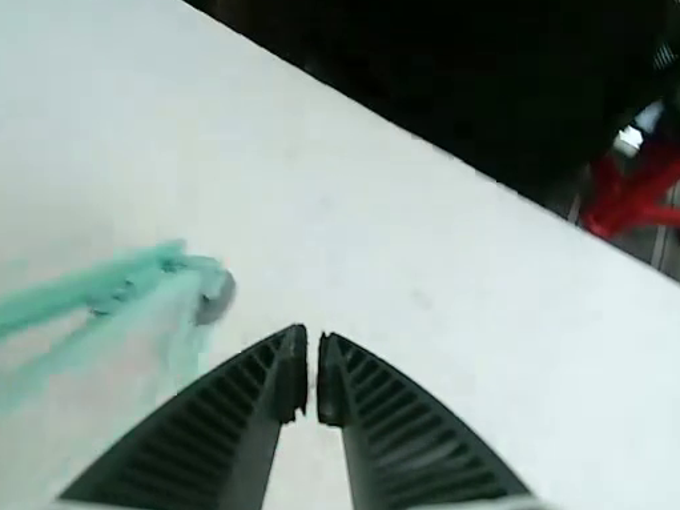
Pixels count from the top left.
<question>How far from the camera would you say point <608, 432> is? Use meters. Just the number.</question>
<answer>0.426</answer>
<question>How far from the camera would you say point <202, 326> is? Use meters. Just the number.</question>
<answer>0.387</answer>
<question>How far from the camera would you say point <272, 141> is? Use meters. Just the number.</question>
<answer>0.478</answer>
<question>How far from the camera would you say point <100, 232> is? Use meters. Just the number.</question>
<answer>0.402</answer>
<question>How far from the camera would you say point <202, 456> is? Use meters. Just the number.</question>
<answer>0.093</answer>
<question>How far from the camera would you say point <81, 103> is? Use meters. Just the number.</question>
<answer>0.450</answer>
